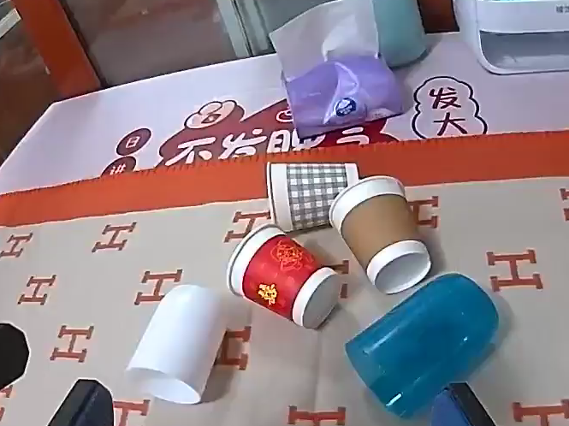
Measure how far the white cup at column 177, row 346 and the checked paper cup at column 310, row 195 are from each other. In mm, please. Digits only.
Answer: 196
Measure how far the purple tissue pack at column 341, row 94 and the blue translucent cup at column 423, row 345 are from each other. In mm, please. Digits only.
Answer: 369
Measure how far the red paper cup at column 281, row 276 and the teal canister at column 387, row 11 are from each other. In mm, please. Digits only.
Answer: 448
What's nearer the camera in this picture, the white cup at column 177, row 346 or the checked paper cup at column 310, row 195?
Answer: white cup
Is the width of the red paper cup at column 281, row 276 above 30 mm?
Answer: Yes.
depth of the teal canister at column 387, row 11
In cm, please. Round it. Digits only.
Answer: 66
